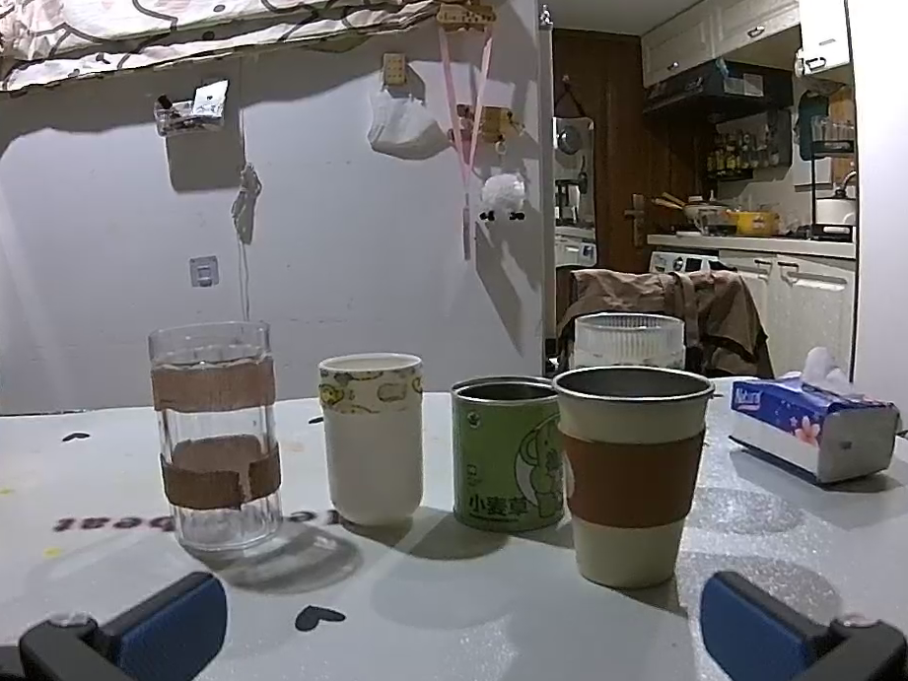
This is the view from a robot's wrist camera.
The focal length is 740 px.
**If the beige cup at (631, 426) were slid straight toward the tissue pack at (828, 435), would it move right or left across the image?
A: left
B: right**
B

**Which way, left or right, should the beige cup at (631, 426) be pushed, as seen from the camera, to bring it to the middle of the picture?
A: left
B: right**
A

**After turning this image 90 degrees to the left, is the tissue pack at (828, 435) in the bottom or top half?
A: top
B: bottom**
A

